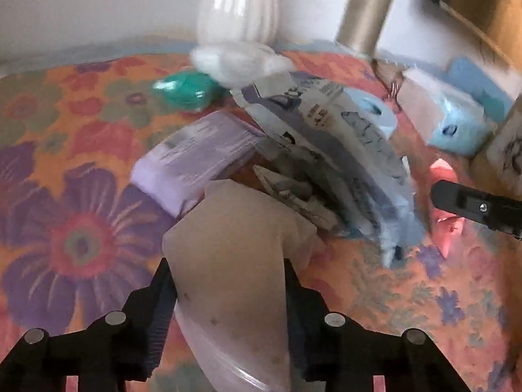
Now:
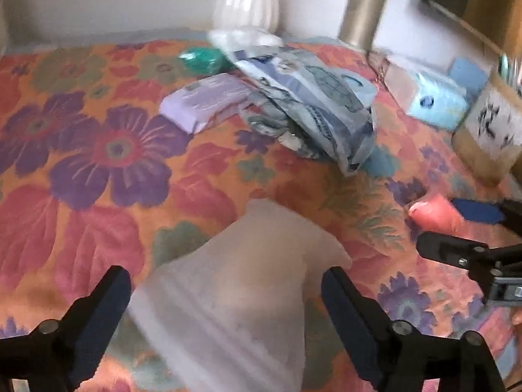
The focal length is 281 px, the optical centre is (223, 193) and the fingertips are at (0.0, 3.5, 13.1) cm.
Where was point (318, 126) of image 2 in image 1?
[355, 200]
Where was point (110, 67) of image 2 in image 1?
[68, 102]
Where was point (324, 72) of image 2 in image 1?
[362, 121]
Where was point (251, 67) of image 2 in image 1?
[269, 116]
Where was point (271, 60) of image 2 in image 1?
[297, 105]
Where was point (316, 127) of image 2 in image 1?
[352, 202]
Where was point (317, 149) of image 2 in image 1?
[349, 226]
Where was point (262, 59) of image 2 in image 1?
[284, 103]
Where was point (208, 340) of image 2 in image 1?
out of view
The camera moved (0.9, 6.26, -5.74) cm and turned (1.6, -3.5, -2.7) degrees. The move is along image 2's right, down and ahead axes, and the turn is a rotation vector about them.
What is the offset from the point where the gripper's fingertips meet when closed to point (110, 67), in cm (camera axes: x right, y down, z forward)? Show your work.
Same point in image 1: (68, 102)
Lens distortion: too large to triangulate
Depth by eye ~ 28.1 cm
Right of the camera ~ -13.0 cm
Down from the camera ~ -14.4 cm
Offset = (right, down, depth) - fingertips = (-13.0, -14.4, 28.1) - (0.0, 3.5, 13.1) = (-13.0, -17.9, 15.0) cm
Between the fingers? no
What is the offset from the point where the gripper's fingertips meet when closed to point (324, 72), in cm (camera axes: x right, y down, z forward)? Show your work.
Same point in image 1: (362, 121)
Lens distortion: too large to triangulate
Depth by eye ~ 19.7 cm
Right of the camera ~ 8.0 cm
Down from the camera ~ -9.5 cm
Offset = (right, down, depth) - fingertips = (8.0, -9.5, 19.7) - (0.0, 3.5, 13.1) = (8.0, -13.0, 6.6) cm
Between the fingers? no
